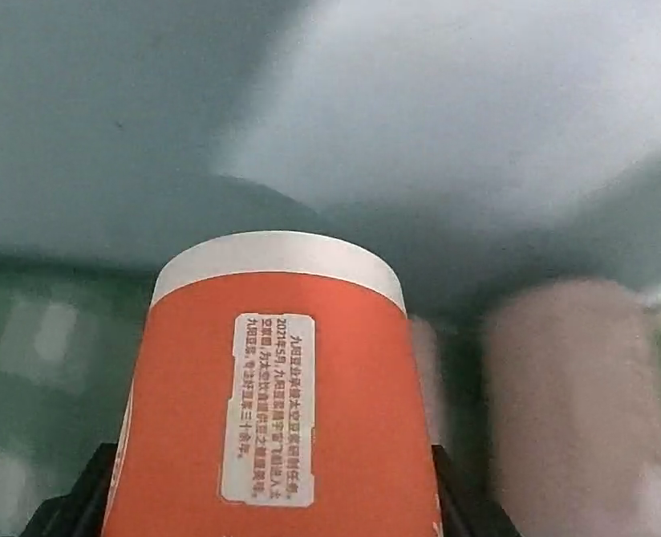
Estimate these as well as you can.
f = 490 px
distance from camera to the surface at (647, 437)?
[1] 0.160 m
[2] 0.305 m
[1]
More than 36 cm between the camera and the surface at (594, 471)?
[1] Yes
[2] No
[2]
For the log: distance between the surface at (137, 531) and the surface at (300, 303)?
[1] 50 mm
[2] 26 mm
[1]
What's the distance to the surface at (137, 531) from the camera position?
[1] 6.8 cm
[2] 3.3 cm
[1]
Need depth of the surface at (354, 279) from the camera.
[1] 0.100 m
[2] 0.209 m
[1]
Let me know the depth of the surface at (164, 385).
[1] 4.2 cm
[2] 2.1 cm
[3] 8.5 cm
[3]
